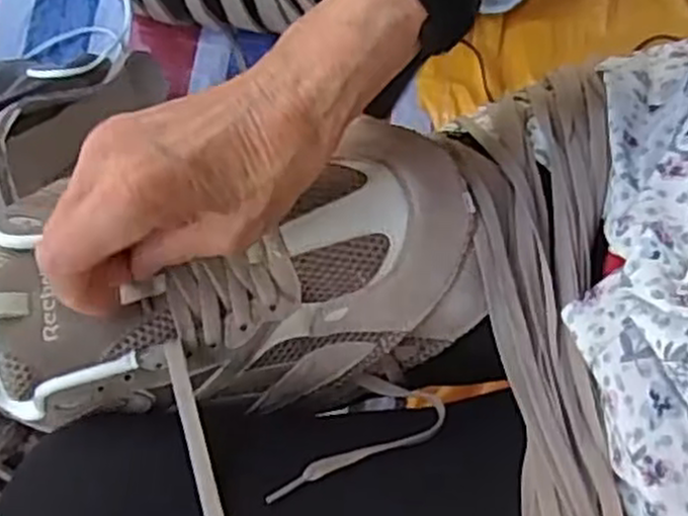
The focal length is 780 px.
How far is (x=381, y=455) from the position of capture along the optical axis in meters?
0.361

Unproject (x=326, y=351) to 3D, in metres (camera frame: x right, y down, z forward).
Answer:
(-0.009, 0.046, 0.385)

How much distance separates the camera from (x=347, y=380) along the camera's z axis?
408 millimetres

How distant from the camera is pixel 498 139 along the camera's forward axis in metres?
0.417

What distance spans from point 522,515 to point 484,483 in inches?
0.84

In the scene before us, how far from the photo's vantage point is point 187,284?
0.361 meters

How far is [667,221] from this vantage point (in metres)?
0.315

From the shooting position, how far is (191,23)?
0.904 metres

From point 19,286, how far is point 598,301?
0.258 m

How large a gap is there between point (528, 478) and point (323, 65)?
0.204 metres

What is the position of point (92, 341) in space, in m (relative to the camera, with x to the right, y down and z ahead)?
(-0.112, 0.037, 0.347)

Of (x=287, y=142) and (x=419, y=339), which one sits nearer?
(x=287, y=142)

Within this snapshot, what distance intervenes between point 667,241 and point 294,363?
178 millimetres

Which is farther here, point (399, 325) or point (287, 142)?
point (399, 325)

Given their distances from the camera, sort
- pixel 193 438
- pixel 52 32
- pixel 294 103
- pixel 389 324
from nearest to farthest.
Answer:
pixel 294 103, pixel 193 438, pixel 389 324, pixel 52 32

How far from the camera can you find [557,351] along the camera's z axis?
0.373m

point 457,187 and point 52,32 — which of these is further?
point 52,32

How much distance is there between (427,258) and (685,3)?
70.2 cm

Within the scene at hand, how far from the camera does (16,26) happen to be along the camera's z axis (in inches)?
36.95

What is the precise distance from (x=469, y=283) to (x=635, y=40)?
645mm

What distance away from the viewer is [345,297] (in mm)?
372

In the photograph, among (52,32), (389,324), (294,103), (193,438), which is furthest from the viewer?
(52,32)

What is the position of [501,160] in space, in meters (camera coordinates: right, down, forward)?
(0.081, -0.050, 0.404)
